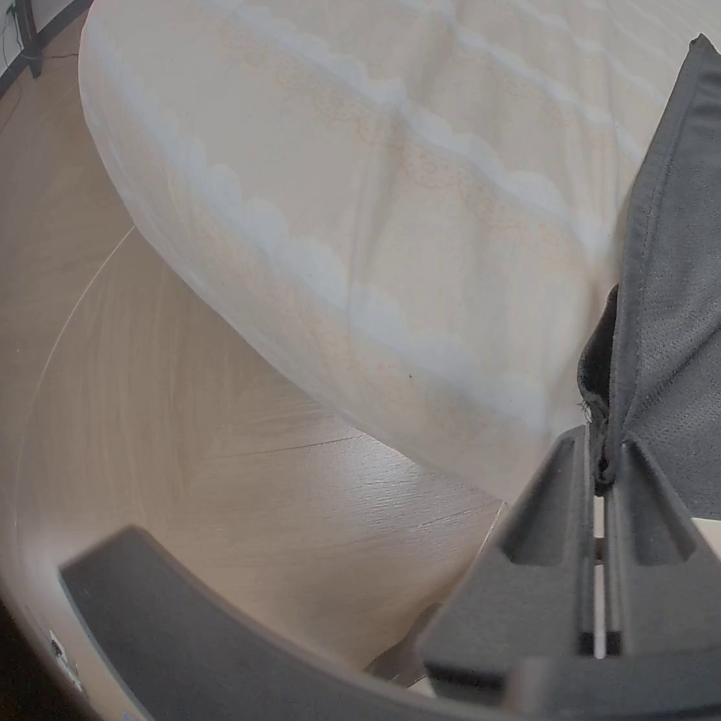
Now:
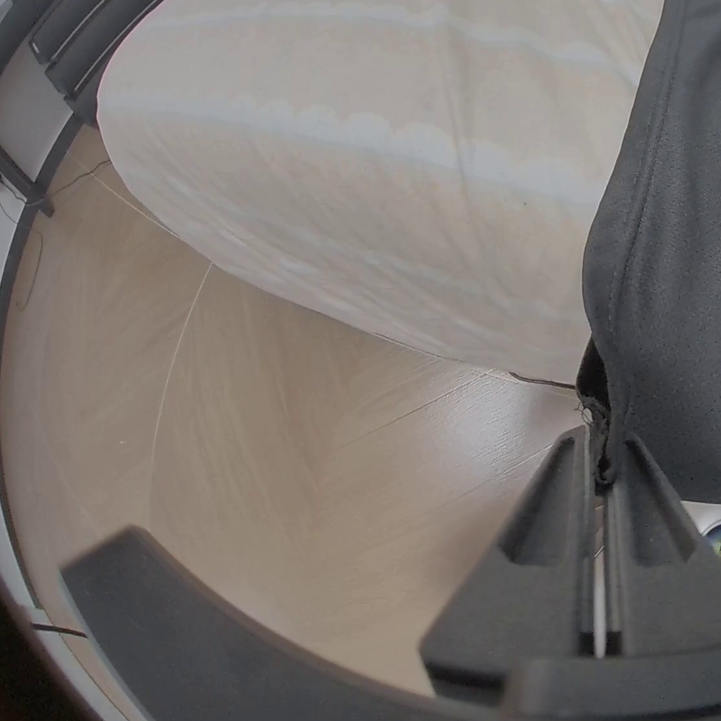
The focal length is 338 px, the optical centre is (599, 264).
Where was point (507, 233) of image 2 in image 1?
[386, 395]
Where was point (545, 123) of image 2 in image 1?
[458, 282]
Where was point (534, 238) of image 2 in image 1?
[415, 410]
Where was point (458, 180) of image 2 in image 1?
[342, 325]
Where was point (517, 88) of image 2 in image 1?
[442, 223]
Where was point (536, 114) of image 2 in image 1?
[451, 268]
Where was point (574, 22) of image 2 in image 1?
[544, 143]
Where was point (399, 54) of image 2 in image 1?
[331, 130]
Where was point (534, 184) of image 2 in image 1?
[424, 359]
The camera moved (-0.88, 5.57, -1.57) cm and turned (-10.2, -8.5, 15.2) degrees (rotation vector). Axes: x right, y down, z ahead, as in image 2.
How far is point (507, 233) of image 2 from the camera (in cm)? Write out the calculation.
Match in image 1: (386, 395)
Lens distortion: too large to triangulate
Depth ≈ 13.7 cm
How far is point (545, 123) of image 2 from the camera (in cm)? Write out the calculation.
Match in image 1: (458, 282)
Lens distortion: too large to triangulate
Depth ≈ 13.6 cm
